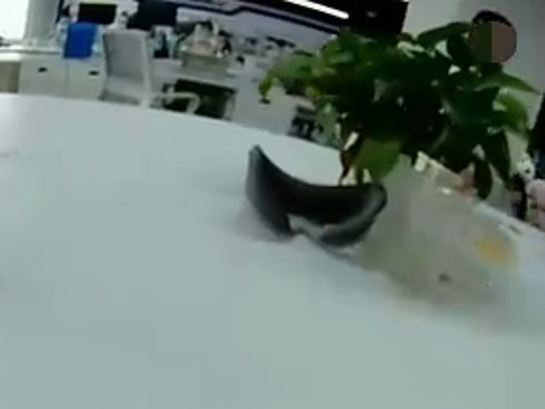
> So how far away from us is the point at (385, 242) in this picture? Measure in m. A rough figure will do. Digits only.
0.47
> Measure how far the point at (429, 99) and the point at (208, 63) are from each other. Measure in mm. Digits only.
3292
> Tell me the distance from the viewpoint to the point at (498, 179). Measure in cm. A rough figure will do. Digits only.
49
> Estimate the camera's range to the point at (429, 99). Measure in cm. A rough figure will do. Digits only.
44
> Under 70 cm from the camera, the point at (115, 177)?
Yep.
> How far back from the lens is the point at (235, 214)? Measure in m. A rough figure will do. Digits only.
0.51
